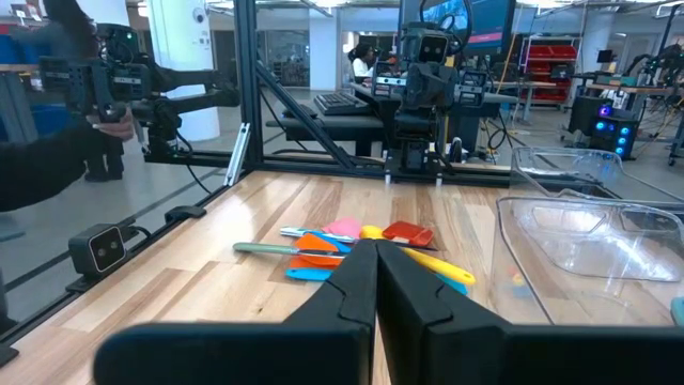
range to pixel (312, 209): 0.61 meters.
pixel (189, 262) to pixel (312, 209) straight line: 0.23 meters.
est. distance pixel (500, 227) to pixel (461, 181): 0.42 meters.
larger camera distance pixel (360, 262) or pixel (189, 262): Pixel (189, 262).
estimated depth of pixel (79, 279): 0.40 meters.
